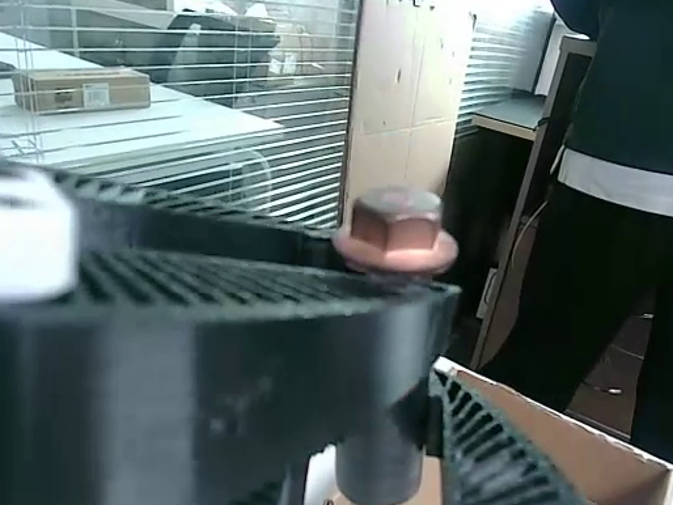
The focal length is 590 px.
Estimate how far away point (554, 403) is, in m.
1.000
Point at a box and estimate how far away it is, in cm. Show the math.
Pixel: (80, 89)
Opposite edges: (15, 92), (149, 89)
Size in the image = √((149 − 15)² + (92 − 89)²) = 134 px
Real size ≈ 15.9 cm
Depth = focal length × real size / size in the image = 590 × 15.9 / 134 = 70.0 cm
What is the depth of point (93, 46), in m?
0.708
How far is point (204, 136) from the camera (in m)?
0.868
